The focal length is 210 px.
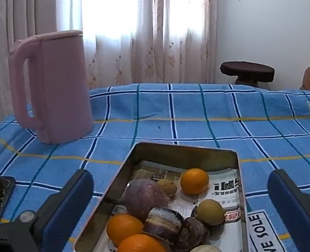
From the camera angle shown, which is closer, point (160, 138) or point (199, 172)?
point (199, 172)

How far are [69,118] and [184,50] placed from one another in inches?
68.57

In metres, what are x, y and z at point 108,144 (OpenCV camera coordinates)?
(-0.088, 0.035, 0.390)

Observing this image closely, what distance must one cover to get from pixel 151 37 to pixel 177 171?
1.299m

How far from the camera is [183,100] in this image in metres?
0.495

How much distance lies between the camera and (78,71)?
0.388 m

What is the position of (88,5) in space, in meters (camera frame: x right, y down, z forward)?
(-0.385, -0.653, 0.990)

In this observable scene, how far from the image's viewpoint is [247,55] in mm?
2360

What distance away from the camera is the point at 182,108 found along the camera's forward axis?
1.603 feet

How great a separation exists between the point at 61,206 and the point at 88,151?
11.90 inches

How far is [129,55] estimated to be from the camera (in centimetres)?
137.9

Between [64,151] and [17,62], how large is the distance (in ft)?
0.593

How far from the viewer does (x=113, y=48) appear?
125.0 cm

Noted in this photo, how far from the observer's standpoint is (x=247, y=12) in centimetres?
214.4

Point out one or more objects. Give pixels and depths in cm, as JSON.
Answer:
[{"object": "blue checked cloth", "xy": [220, 112], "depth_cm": 47.6}, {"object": "pink kettle", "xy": [51, 85], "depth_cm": 35.7}, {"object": "brownish round fruit", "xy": [210, 212], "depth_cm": 19.3}, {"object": "purple fruit", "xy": [144, 196], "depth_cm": 21.3}, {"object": "tin", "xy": [182, 151], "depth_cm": 30.3}]

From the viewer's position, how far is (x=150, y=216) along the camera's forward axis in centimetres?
19.1

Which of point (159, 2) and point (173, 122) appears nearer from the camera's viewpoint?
point (173, 122)

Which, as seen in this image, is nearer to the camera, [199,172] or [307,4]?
[199,172]
